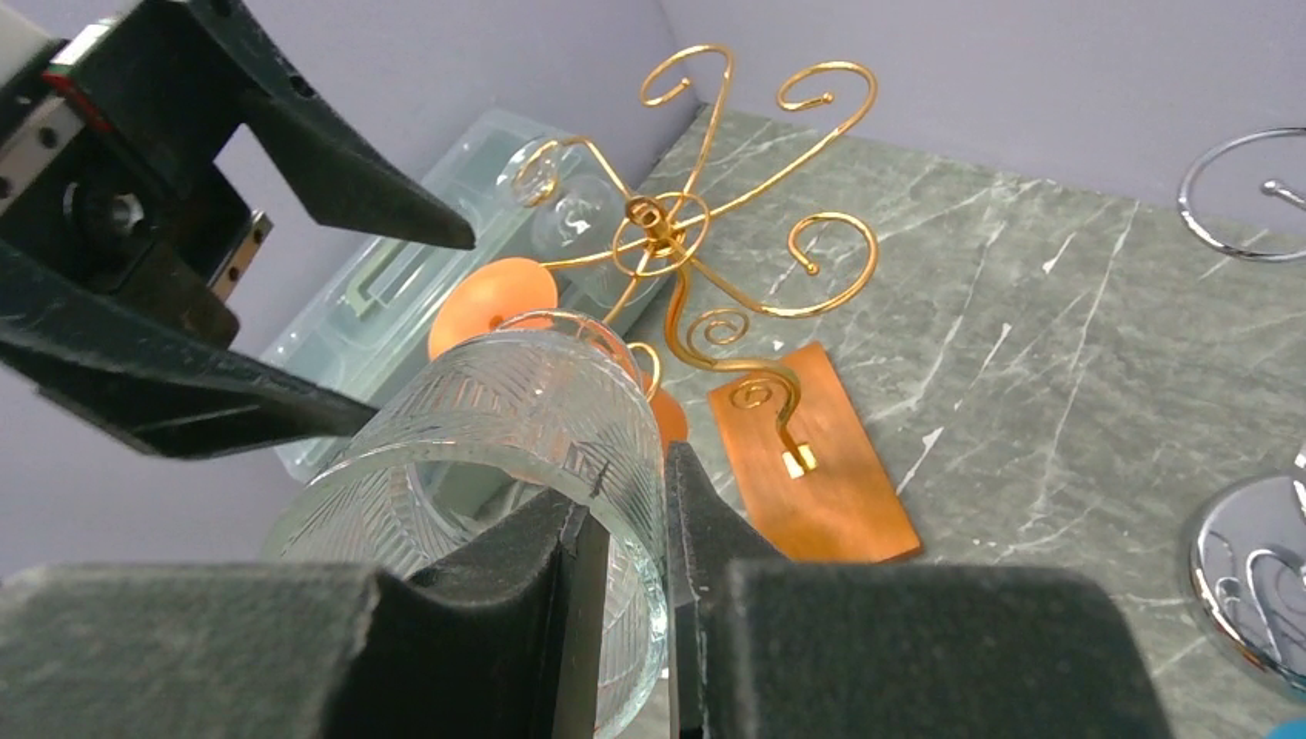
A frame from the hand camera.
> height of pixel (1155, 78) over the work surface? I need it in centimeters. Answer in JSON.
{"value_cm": 12}
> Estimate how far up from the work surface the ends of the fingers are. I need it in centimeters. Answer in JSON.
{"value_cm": 43}
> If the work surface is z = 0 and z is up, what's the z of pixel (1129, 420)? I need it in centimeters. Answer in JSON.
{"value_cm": 0}
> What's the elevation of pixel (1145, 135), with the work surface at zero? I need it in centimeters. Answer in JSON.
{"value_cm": 7}
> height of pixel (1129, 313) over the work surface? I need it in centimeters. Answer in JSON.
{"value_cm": 0}
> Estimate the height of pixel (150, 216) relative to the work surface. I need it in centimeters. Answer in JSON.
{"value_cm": 48}
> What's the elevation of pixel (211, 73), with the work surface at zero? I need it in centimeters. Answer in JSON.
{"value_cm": 49}
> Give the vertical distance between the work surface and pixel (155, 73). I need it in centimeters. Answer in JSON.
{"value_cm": 51}
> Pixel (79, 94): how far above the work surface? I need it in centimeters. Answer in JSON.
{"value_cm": 52}
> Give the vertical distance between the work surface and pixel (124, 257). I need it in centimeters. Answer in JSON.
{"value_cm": 48}
